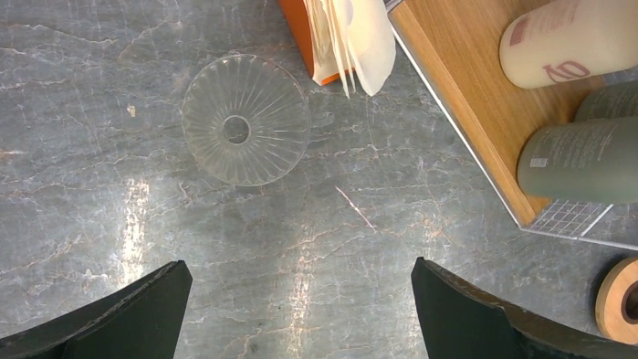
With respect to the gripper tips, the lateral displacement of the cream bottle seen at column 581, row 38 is 24.0 centimeters right.
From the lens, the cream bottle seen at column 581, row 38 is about 33.4 centimeters away.
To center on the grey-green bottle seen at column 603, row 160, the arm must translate right.
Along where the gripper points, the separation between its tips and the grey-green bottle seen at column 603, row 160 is 18.5 centimeters.
